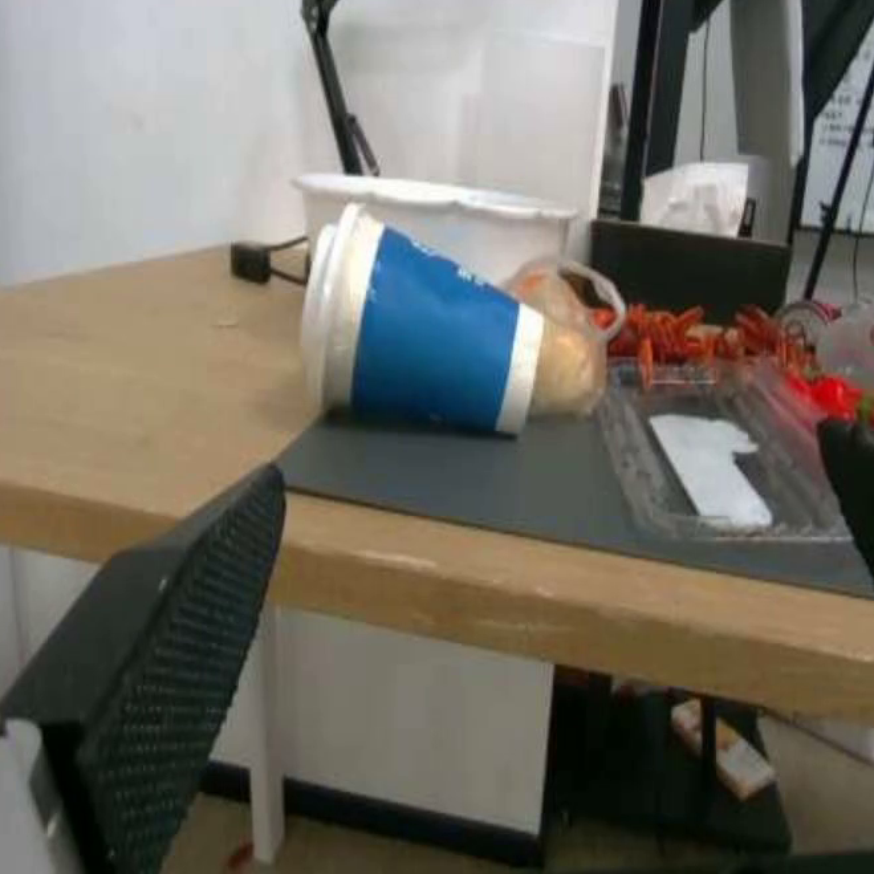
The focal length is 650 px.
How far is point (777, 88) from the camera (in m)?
1.243
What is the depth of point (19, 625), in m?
1.066
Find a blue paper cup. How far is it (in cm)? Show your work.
Position in the image: (411, 337)
Edges: (305, 300), (540, 341)
Span in pixels = √((540 - 305)² + (341 - 300)²) = 239 px
Actual span ≈ 12.3 cm
Depth = focal length × actual span / span in pixels = 650 × 12.3 / 239 = 33.5 cm
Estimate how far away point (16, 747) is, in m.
0.063
